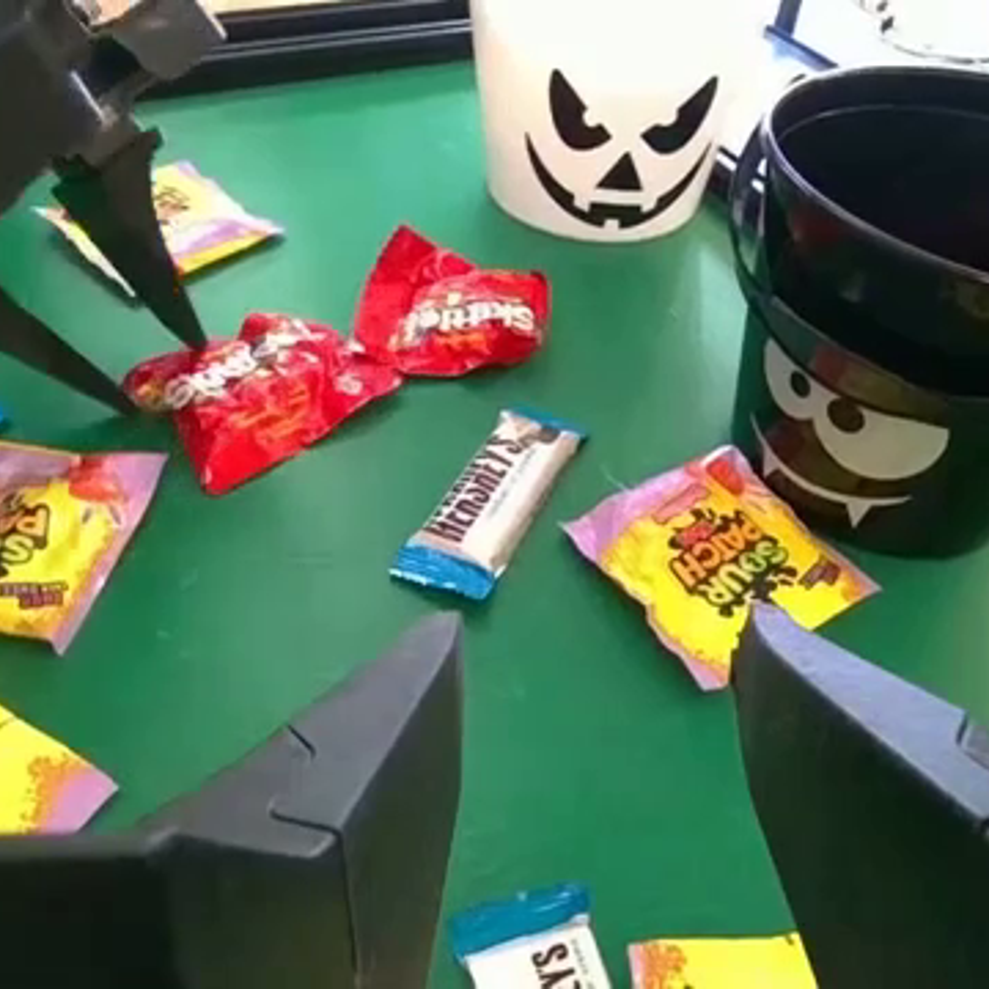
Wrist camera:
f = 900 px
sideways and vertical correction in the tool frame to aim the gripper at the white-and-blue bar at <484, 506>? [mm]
It's 25 millimeters left and 53 millimeters down in the gripper's frame.
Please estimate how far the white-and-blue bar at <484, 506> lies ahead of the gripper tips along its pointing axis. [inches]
Approximately 7.3 inches.
